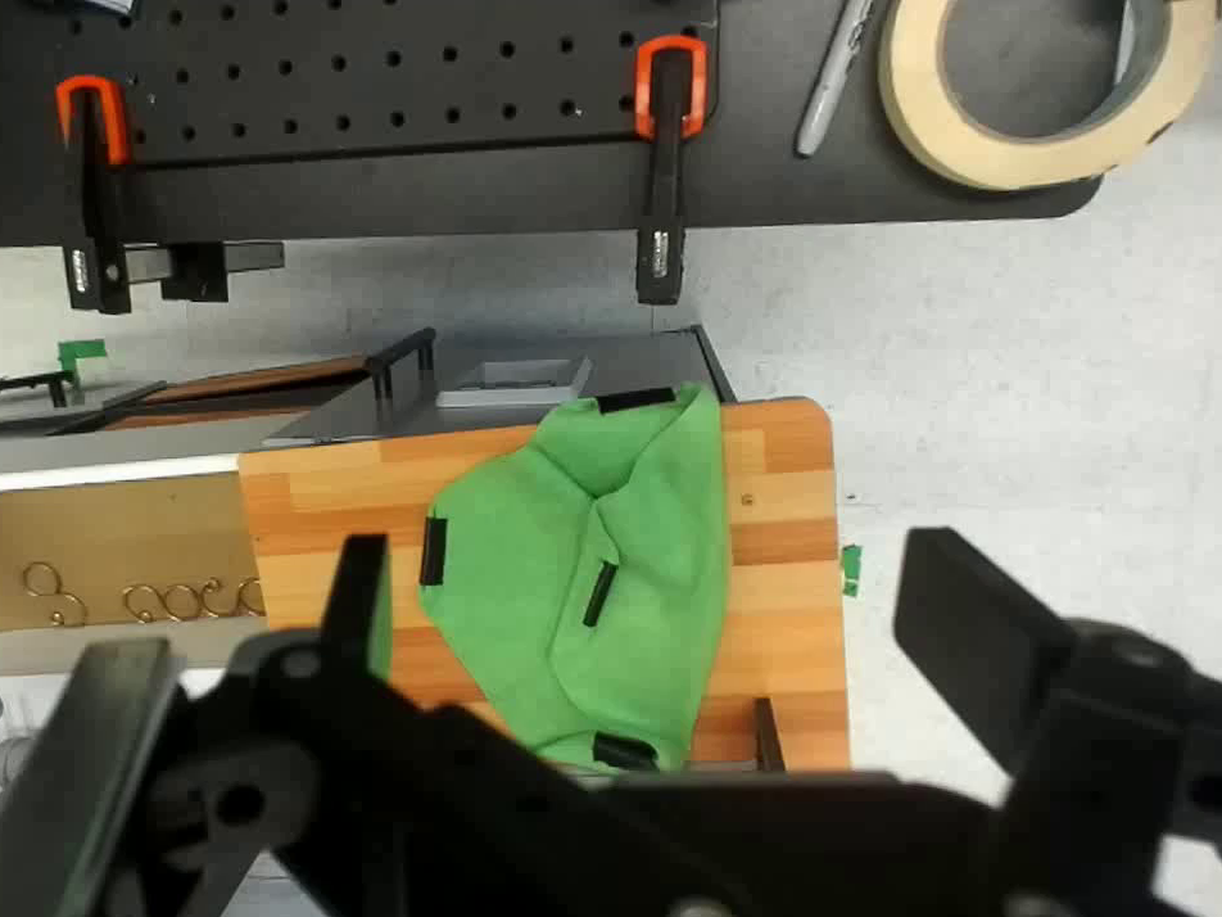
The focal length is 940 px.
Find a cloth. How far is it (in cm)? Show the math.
Position in the image: (589, 505)
Edges: (424, 571), (727, 578)
Size in pixels = √((727 − 424)² + (578 − 571)²) = 303 px
Real size ≈ 19.1 cm
Depth = focal length × real size / size in pixels = 940 × 19.1 / 303 = 59.3 cm
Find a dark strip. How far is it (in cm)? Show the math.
Position in the image: (652, 396)
Edges: (599, 405), (673, 392)
Size in pixels = √((673 − 599)² + (405 − 392)²) = 75 px
Real size ≈ 4.7 cm
Depth = focal length × real size / size in pixels = 940 × 4.7 / 75 = 58.9 cm
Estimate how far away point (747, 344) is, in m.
1.168
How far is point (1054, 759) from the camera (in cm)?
9.0
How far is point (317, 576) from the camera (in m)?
0.686
